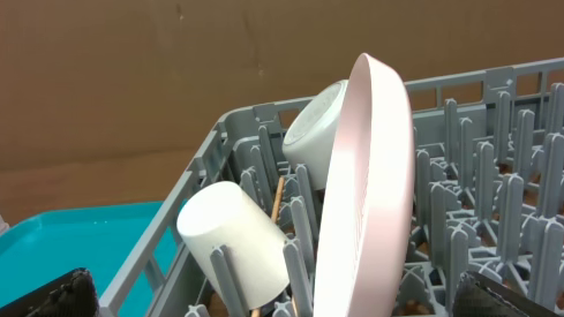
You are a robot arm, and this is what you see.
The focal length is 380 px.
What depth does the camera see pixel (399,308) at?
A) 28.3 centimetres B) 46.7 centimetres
A
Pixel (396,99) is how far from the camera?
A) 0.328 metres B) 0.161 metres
B
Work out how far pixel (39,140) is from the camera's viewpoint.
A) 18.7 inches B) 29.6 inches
B
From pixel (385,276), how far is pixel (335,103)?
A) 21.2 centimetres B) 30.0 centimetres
A
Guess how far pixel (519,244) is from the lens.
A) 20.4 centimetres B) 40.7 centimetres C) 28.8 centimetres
C
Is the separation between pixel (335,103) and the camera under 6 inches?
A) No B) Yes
A
